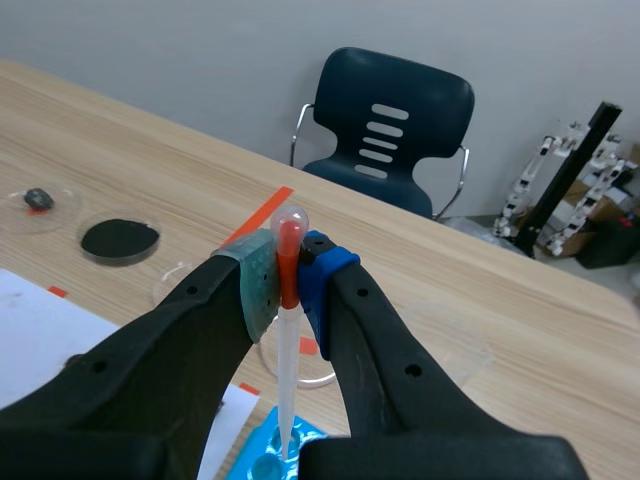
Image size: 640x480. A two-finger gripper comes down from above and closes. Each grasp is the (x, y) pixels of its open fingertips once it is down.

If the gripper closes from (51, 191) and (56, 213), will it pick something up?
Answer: No

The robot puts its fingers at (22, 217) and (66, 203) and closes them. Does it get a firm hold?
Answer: No

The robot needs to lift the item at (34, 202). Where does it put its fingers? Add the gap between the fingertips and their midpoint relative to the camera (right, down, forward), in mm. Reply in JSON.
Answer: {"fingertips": [[15, 209], [60, 196]], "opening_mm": 49, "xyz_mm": [-348, -43, 468]}

